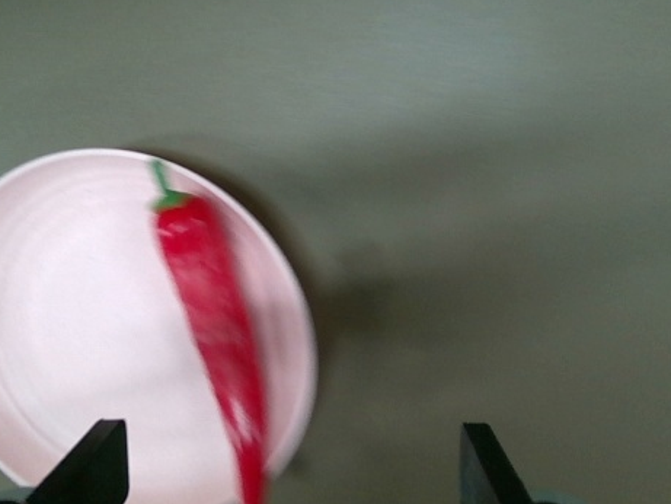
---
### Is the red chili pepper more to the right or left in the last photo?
Left.

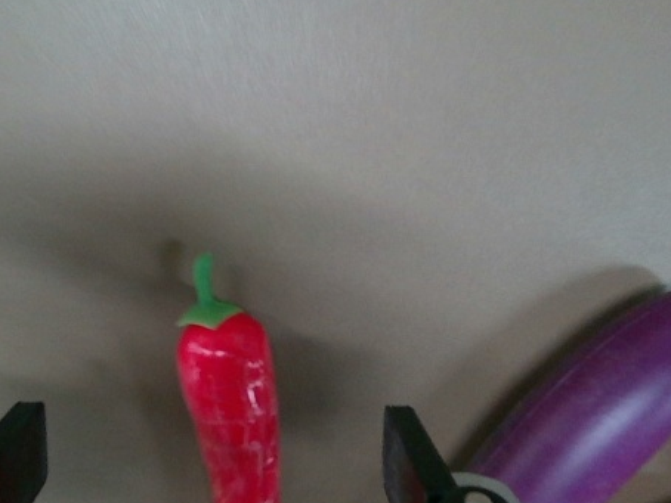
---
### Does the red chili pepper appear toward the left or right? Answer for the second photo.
Left.

